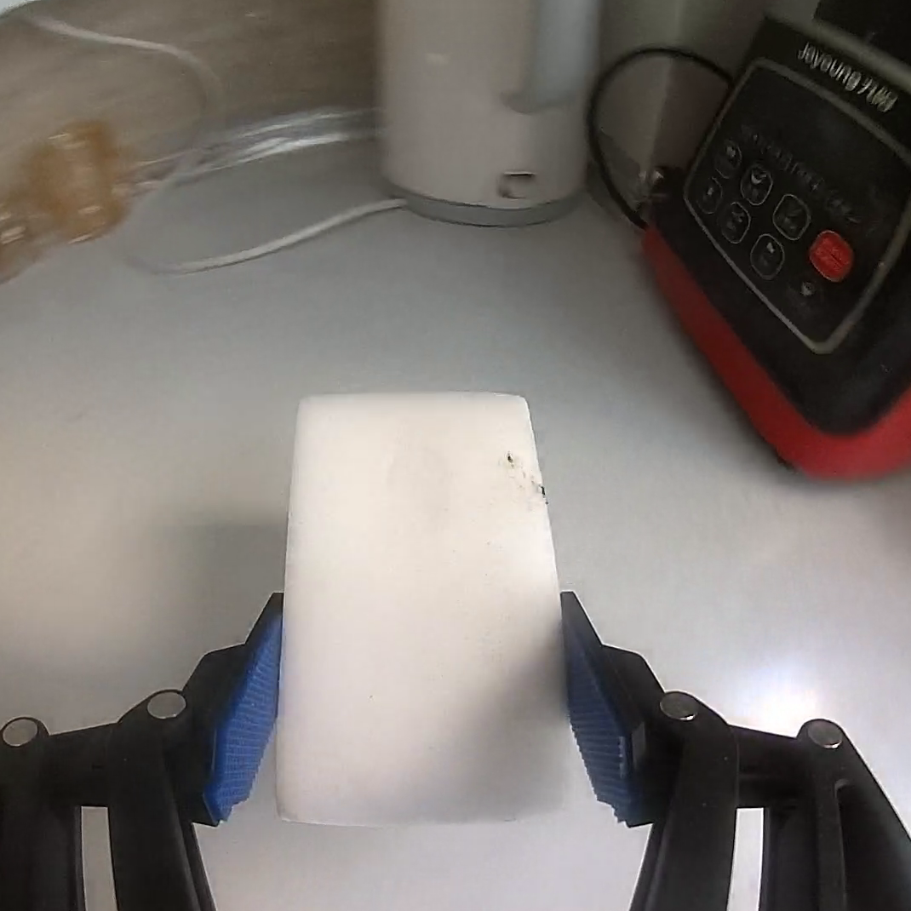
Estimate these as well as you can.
Would you mind estimating how wide the white foam block located at (415, 560) is? I need it in millimeters. Digits only. 58
Depth estimate for the white foam block located at (415, 560), please. I need it in millimeters. Digits only. 110
